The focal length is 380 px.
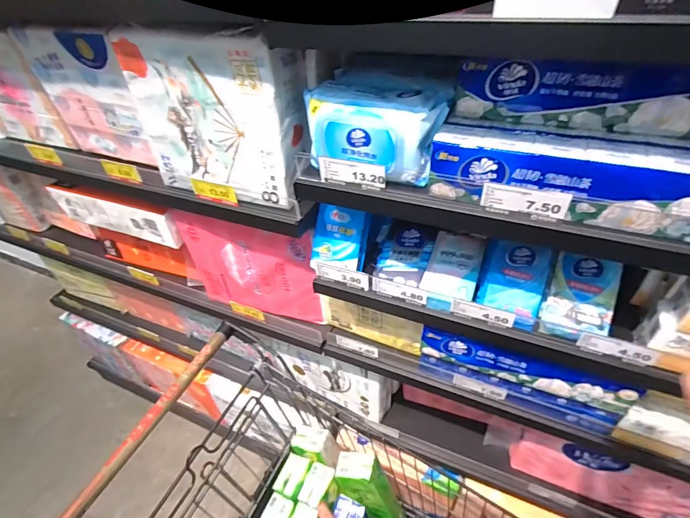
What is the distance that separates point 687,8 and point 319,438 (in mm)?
850

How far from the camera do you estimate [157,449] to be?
1474 mm

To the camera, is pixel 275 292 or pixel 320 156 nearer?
pixel 320 156

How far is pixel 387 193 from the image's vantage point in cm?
51.3

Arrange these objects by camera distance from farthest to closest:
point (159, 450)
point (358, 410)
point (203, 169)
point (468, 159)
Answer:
1. point (159, 450)
2. point (358, 410)
3. point (203, 169)
4. point (468, 159)

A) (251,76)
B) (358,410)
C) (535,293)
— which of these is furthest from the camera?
(358,410)

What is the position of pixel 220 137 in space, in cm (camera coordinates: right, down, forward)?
(-19.2, -18.7, 58.9)

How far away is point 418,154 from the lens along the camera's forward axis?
1.556 ft

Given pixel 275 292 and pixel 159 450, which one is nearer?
pixel 275 292

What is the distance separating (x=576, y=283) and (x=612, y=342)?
0.291ft

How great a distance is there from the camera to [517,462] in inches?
34.46

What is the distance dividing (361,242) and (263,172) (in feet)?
0.640

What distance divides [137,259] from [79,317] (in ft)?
2.254

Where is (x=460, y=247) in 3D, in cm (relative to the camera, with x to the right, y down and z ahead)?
(19.6, -1.9, 64.5)

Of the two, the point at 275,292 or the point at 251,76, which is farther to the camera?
the point at 275,292

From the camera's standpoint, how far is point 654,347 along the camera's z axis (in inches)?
19.26

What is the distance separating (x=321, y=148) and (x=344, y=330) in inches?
16.96

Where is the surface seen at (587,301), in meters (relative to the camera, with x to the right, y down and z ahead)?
(0.339, 0.060, 0.533)

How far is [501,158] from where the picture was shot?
1.369ft

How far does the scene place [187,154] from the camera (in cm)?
63.2

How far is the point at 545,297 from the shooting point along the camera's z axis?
56.0cm

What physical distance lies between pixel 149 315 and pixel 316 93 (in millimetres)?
1072

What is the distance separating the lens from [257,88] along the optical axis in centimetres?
51.2
